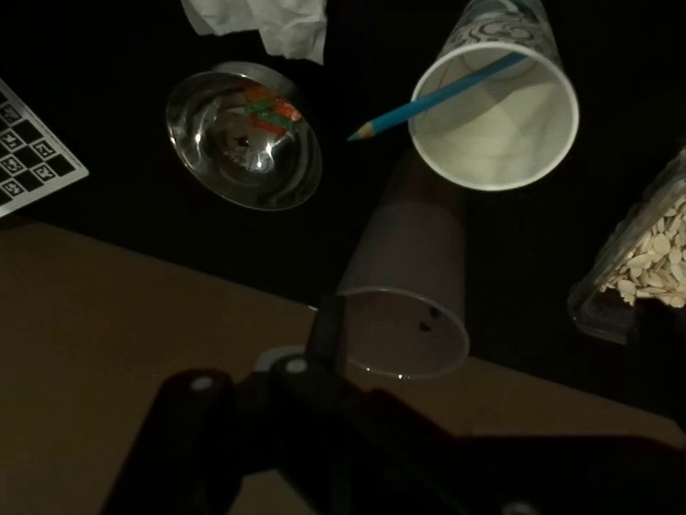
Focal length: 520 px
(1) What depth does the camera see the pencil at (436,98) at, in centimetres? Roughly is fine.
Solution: Roughly 28 cm from the viewpoint.
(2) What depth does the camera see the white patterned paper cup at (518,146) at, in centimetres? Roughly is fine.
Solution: Roughly 31 cm from the viewpoint.
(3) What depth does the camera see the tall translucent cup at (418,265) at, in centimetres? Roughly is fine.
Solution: Roughly 32 cm from the viewpoint.
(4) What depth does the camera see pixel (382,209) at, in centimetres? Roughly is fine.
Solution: Roughly 38 cm from the viewpoint.
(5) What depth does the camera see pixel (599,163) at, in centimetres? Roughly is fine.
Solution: Roughly 40 cm from the viewpoint.
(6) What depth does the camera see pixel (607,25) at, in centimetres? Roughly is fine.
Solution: Roughly 32 cm from the viewpoint.
